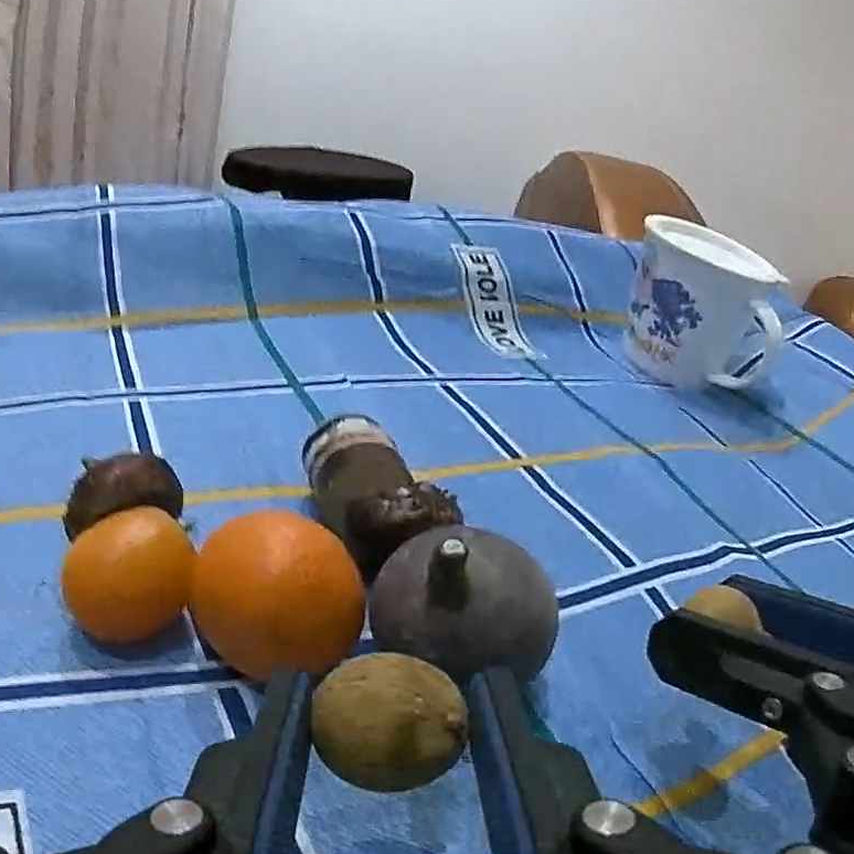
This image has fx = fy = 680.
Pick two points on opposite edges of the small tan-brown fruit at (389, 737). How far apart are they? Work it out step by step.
Actual size ≈ 2.6 cm
Opposite edges: (389, 652), (389, 793)
Apparent size = 793 − 652 = 141 px
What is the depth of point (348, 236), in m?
0.39
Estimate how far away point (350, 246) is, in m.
0.39
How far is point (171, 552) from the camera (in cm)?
17.8
